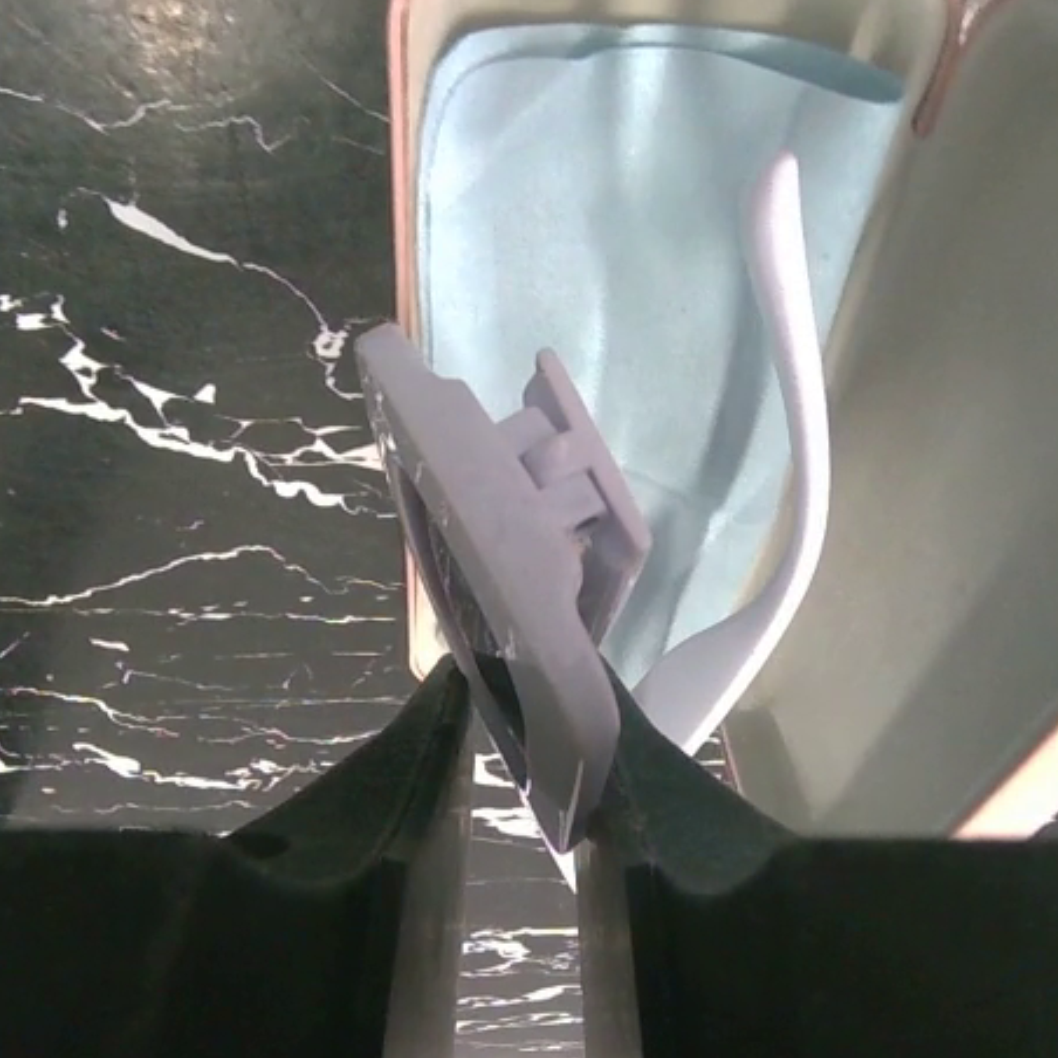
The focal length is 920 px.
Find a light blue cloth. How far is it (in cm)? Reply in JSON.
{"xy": [595, 157], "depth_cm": 13.0}
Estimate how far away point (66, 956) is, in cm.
3.1
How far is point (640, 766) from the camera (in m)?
0.09
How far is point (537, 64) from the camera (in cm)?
12.0
